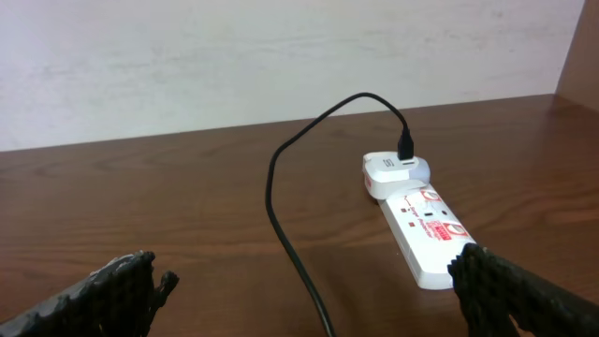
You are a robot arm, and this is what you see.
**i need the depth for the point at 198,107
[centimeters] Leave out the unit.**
60

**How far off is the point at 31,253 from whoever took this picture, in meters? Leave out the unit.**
0.36

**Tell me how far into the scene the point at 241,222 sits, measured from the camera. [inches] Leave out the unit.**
15

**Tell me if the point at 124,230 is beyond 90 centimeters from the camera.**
No

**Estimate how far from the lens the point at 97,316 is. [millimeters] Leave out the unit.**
70

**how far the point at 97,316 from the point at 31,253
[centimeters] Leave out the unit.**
40

